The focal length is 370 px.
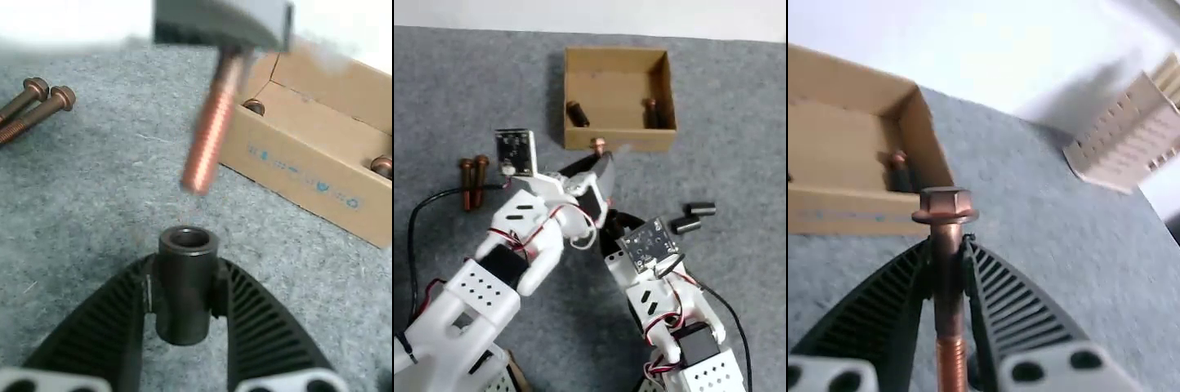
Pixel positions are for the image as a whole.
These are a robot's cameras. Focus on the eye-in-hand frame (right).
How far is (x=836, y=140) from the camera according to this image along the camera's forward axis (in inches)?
12.93

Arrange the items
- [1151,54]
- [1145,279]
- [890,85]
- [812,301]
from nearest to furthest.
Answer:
[812,301]
[890,85]
[1145,279]
[1151,54]

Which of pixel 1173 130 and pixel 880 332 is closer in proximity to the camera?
pixel 880 332

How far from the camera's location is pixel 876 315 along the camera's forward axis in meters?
0.092

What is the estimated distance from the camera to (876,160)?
34.3 centimetres

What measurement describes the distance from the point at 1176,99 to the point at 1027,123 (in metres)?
0.209

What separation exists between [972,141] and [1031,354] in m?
0.402

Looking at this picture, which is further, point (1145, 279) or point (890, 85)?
point (1145, 279)

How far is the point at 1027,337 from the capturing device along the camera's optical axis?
3.33 inches

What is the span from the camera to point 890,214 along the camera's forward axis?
26.9 cm

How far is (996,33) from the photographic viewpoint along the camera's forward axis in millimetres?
454

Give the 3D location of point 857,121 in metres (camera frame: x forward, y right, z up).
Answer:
(0.361, -0.126, 0.074)

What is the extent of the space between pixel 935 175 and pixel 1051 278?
0.531 ft

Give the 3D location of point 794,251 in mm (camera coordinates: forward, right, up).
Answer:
(242, -127, -37)

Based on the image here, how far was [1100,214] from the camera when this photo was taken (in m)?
0.545

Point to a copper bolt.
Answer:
[946, 214]

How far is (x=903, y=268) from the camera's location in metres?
0.113

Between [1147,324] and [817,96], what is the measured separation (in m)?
0.429
